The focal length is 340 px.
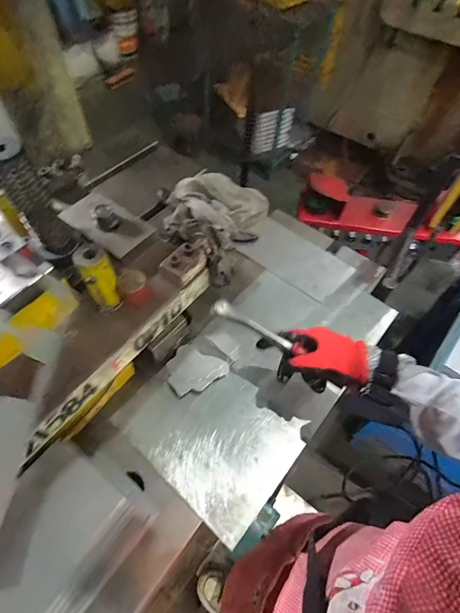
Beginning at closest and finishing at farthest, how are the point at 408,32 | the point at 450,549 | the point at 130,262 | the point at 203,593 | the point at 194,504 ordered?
the point at 450,549
the point at 194,504
the point at 130,262
the point at 203,593
the point at 408,32

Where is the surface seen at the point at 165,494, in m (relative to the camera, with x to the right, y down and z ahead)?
(-0.093, 0.269, 0.490)

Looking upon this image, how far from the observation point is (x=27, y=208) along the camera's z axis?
41.5 centimetres

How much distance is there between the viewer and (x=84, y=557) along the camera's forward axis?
1.396ft

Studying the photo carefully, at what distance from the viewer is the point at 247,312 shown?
0.659 metres

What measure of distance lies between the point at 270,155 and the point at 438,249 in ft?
5.848

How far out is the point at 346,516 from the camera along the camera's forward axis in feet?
1.441

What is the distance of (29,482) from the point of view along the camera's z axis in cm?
40.8

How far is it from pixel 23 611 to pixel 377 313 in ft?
2.188

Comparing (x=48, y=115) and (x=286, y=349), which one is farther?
(x=48, y=115)

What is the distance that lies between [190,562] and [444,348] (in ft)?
3.803

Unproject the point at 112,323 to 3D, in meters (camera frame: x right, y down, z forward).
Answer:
(-0.174, 0.025, 0.509)

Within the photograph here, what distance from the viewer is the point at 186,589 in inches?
40.85

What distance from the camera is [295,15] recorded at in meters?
2.132

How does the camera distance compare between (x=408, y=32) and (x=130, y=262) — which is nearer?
(x=130, y=262)

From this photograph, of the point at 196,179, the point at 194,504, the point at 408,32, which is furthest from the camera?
the point at 408,32

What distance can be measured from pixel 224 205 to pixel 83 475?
575 millimetres

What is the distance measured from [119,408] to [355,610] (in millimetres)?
397

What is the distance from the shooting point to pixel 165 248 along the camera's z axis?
22.23 inches

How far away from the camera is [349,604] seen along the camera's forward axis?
265 millimetres

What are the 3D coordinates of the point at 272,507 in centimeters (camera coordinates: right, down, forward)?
(14.5, 69.1, 117.9)

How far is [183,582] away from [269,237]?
106.0 centimetres

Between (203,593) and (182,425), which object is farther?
(203,593)
